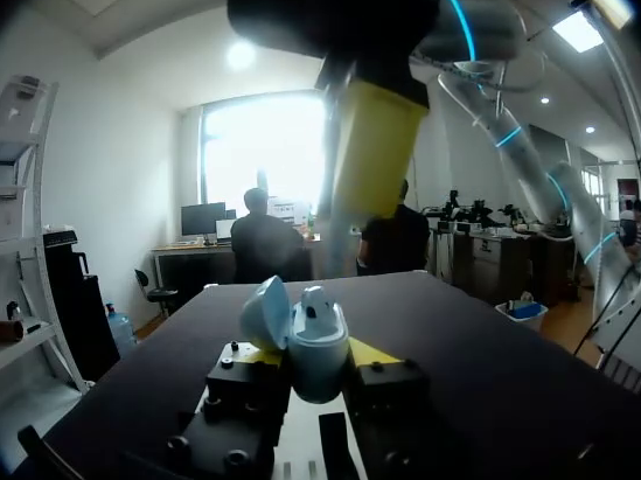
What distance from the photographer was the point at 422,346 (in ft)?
1.02

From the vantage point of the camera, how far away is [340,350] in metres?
0.09

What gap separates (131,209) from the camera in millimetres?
1778

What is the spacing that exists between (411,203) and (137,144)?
10.851 feet

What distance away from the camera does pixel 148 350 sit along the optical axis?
300 millimetres

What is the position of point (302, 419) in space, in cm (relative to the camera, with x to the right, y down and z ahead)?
(-1.6, 17.0, 18.7)

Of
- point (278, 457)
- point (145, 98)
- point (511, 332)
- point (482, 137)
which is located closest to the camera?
point (278, 457)

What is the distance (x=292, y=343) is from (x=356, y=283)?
22.94 inches

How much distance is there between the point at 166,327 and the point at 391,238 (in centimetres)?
136.4

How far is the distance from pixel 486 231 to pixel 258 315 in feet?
6.67

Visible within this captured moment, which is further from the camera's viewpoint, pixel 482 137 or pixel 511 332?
pixel 482 137

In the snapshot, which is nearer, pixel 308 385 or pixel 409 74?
pixel 409 74

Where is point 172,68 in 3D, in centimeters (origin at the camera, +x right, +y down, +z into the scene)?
(-143.6, -169.9, 163.3)

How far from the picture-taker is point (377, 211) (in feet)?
0.24

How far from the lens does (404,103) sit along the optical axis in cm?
6.3

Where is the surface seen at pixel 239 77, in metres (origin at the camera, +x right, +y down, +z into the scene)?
(-0.862, -1.769, 2.140)

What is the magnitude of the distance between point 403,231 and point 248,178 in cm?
198.0

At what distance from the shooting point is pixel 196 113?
2.56m

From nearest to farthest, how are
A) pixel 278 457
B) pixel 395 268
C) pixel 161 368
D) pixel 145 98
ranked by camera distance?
pixel 278 457
pixel 161 368
pixel 395 268
pixel 145 98

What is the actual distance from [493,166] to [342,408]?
3354mm

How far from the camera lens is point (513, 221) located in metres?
2.11

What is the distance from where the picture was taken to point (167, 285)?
7.239 ft

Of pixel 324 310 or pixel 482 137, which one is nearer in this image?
pixel 324 310
